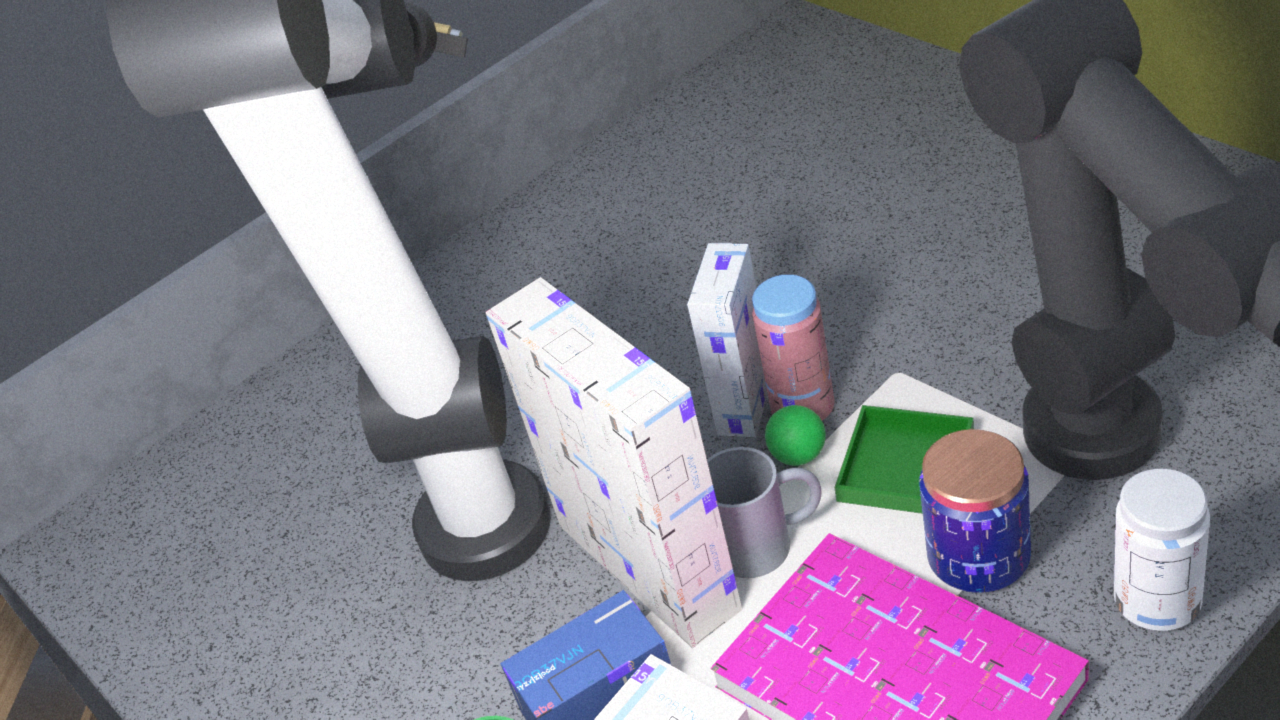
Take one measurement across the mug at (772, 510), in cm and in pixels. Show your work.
Real size ≈ 10.2 cm
Edge pixels: (758, 450), (784, 560)
Size in pixels = √((784 - 758)² + (560 - 450)²) = 113 px
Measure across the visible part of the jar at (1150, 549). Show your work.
Real size ≈ 6.7 cm
Edge pixels: (1115, 548), (1206, 551)
Size in pixels = √((1206 - 1115)² + (551 - 548)²) = 91 px
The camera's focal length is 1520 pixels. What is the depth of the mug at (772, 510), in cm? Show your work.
Depth = focal length × real size / size in pixels = 1520 × 10.2 / 113 = 137.2 cm
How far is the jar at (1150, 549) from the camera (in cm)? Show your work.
Depth = focal length × real size / size in pixels = 1520 × 6.7 / 91 = 111.9 cm
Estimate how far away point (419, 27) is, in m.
1.440
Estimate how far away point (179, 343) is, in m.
1.611
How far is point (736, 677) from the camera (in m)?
1.242
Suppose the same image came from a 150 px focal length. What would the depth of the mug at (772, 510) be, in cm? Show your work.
Depth = focal length × real size / size in pixels = 150 × 10.2 / 113 = 13.5 cm
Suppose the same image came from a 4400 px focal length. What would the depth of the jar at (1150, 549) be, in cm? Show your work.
Depth = focal length × real size / size in pixels = 4400 × 6.7 / 91 = 324.0 cm
